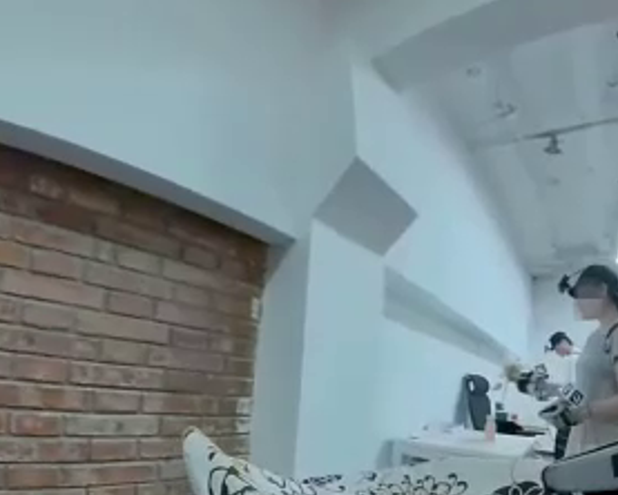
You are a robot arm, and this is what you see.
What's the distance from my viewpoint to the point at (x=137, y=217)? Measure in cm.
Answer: 82.6 centimetres.
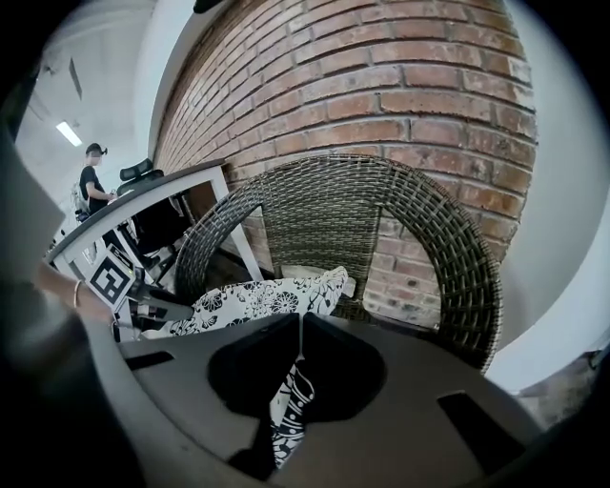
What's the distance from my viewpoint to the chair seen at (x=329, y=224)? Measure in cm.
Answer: 31.1 centimetres.
